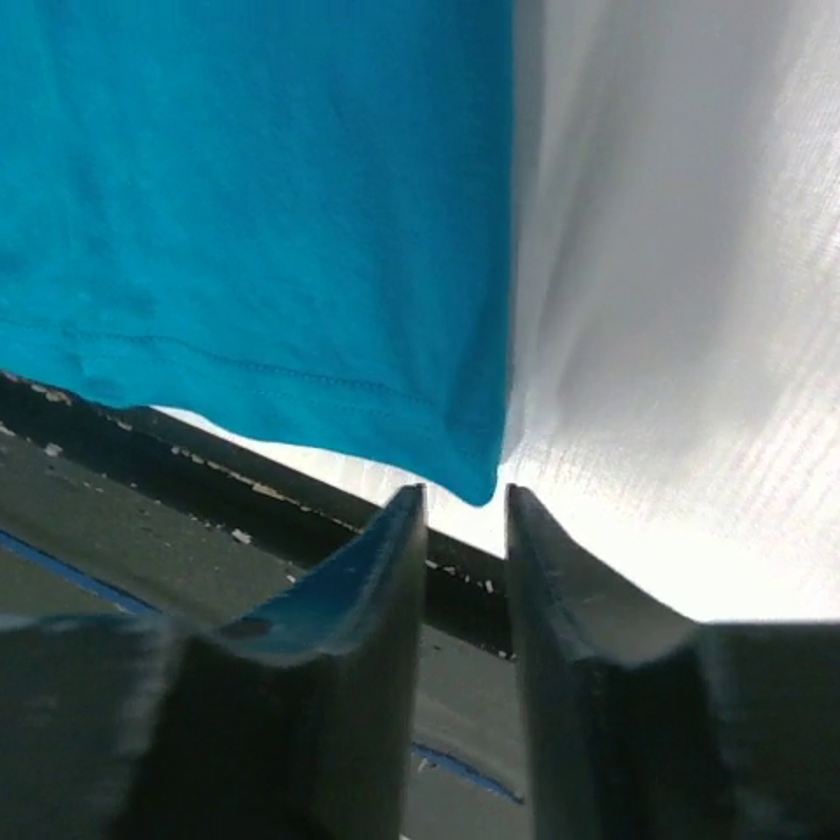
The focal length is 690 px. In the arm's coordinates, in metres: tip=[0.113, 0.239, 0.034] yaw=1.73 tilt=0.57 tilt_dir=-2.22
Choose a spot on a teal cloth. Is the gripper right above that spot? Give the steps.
Teal cloth: pixel (226, 210)
Spot straight below the gripper: (489, 470)
Offset right in the image: about -0.066 m
Offset up in the image: about 0.055 m
Image right, in the arm's axes = (cos(yaw), sin(yaw)) = (cos(1.73), sin(1.73)) = (-0.159, 0.987)
Image up, in the arm's axes = (-sin(yaw), cos(yaw)) = (-0.987, -0.159)
Move = offset right * image right + offset up * image up = -0.066 * (-0.159, 0.987) + 0.055 * (-0.987, -0.159) = (-0.044, -0.074) m
New position = tip + move = (0.113, 0.239) + (-0.044, -0.074) = (0.069, 0.165) m
Distance to move = sqrt((-0.044)^2 + (-0.074)^2) = 0.086 m
Lined up (within 0.02 m)? 0.086 >= 0.02, so no
